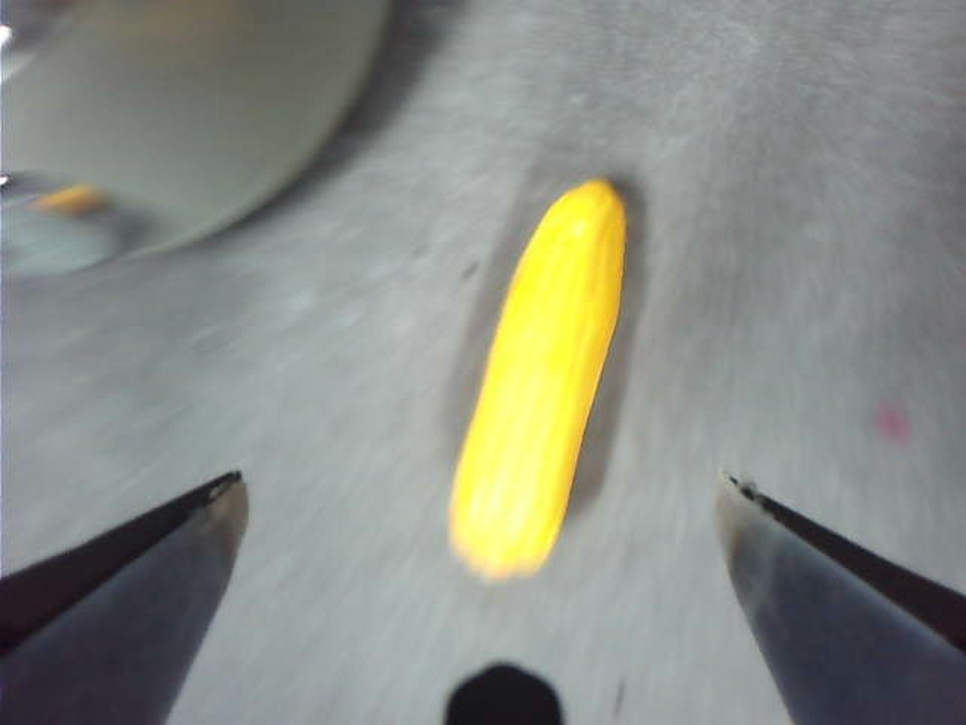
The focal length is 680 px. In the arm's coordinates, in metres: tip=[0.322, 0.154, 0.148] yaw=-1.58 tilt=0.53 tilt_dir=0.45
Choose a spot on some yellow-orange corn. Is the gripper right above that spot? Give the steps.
Yellow-orange corn: at (548, 351)
Spot straight below the gripper: (588, 475)
Error right in the picture ≈ -0.009 m
Error up in the picture ≈ 0.043 m
Picture right, in the arm's axes = (cos(yaw), sin(yaw)) = (cos(-1.58), sin(-1.58)) = (-0.009, -1.000)
Picture up, in the arm's axes = (-sin(yaw), cos(yaw)) = (1.000, -0.009)
Move = error right × picture right + error up × picture up = -0.009 × (-0.009, -1.000) + 0.043 × (1.000, -0.009) = (0.043, 0.009) m
New position = tip + move = (0.322, 0.154) + (0.043, 0.009) = (0.365, 0.163) m
Length of the move = √(0.043² + 0.009²) = 0.044 m
Lined up (within 0.02 m)? 0.044 ≥ 0.02, so no
